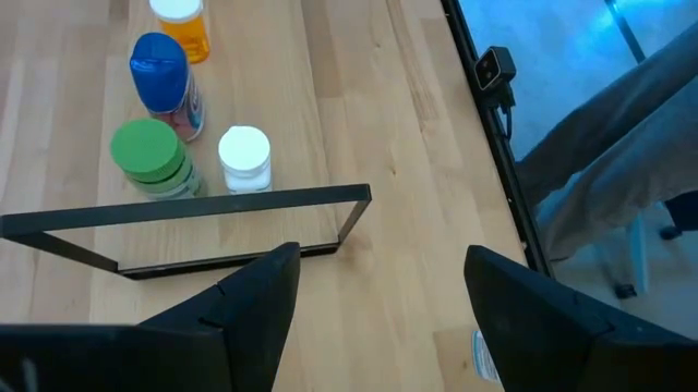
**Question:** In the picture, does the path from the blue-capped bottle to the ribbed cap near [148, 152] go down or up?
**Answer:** down

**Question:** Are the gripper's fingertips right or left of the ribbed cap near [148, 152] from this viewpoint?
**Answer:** right

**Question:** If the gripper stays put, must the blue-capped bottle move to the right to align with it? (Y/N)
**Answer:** Y

